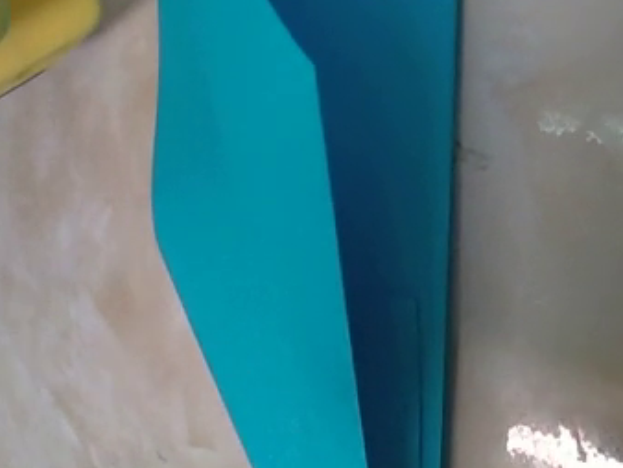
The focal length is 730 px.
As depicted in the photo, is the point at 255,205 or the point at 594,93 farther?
the point at 255,205

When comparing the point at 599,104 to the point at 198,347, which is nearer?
the point at 599,104

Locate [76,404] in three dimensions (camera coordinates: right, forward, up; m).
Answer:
(-0.078, 0.248, -0.057)

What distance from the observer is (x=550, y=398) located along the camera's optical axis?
4.04 inches

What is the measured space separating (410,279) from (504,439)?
29 mm

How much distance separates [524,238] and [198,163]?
8.6 cm

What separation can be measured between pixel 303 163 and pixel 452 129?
0.114 feet

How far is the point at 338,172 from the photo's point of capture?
5.01 inches

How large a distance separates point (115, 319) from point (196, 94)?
0.083m

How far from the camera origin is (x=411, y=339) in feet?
0.390

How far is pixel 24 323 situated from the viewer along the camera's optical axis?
0.277m

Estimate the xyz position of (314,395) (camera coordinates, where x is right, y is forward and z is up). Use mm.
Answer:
(1, 141, -31)

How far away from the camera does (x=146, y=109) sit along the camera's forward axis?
0.188 m

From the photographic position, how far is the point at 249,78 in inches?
5.80

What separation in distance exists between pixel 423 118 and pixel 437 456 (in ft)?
0.180

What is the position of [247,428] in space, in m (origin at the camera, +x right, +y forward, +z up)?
(-0.014, 0.163, -0.043)

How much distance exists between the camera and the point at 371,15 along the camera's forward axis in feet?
0.390

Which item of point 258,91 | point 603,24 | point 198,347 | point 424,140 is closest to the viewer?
point 603,24

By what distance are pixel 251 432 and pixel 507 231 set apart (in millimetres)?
83

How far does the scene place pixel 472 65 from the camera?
0.107 metres

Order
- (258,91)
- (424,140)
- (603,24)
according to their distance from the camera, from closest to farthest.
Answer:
(603,24)
(424,140)
(258,91)

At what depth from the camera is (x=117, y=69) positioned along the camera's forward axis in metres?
0.198

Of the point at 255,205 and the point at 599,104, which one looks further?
the point at 255,205
